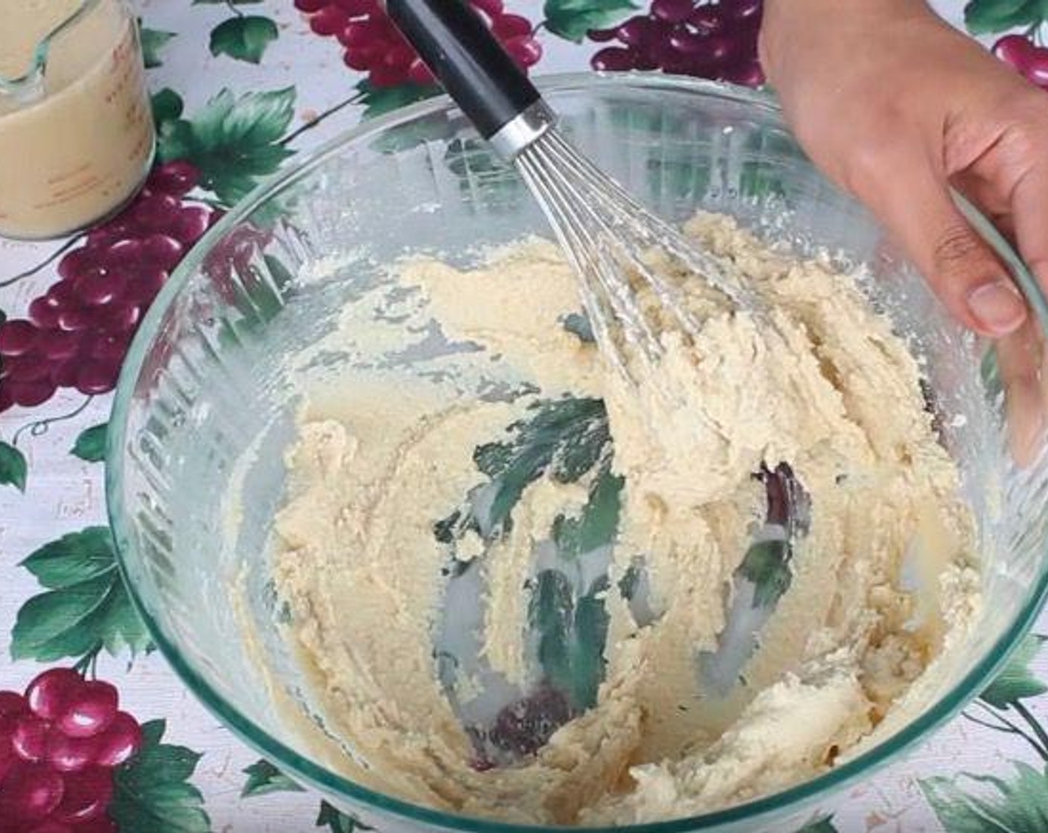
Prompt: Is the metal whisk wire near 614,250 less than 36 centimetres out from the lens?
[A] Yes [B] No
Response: [B] No

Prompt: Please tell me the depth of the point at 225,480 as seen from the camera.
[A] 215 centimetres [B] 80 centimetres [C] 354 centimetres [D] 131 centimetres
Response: [B] 80 centimetres

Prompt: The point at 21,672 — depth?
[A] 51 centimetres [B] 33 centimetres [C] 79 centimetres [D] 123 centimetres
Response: [C] 79 centimetres

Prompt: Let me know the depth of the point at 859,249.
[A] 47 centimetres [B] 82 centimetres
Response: [B] 82 centimetres

